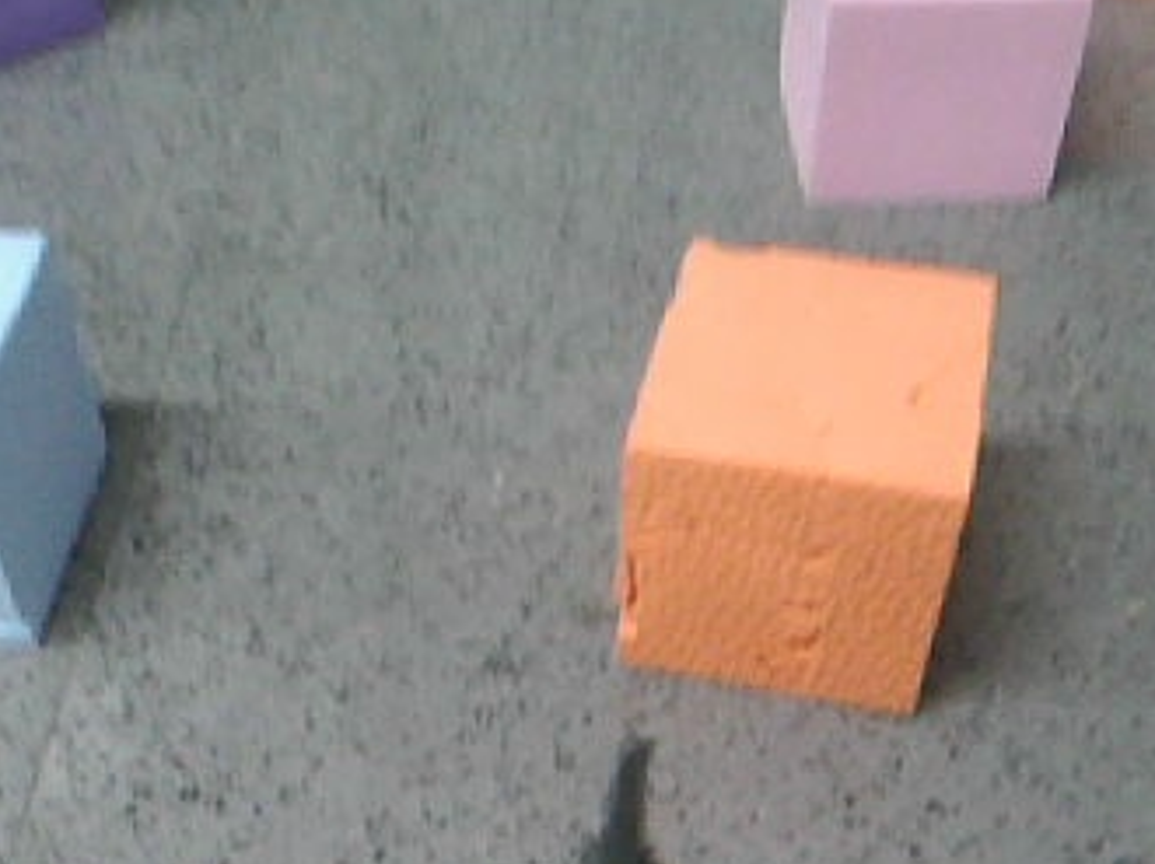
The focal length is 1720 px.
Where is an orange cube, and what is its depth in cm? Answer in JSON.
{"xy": [806, 428], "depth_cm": 29.8}
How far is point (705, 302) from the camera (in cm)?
32.1
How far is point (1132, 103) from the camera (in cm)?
47.2
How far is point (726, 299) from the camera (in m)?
0.322
